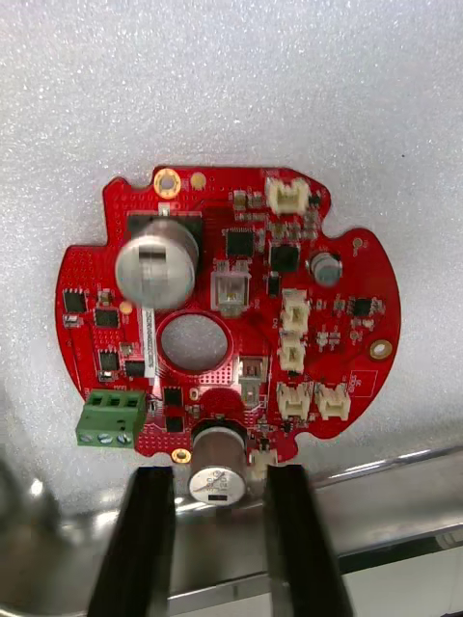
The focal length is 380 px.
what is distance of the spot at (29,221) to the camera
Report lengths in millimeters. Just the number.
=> 91
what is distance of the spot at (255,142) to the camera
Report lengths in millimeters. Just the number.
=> 91
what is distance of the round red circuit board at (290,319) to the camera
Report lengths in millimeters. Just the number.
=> 91
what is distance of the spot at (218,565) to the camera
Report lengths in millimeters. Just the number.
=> 120
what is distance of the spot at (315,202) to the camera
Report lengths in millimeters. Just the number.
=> 86
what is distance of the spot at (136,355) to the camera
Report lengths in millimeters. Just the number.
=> 104
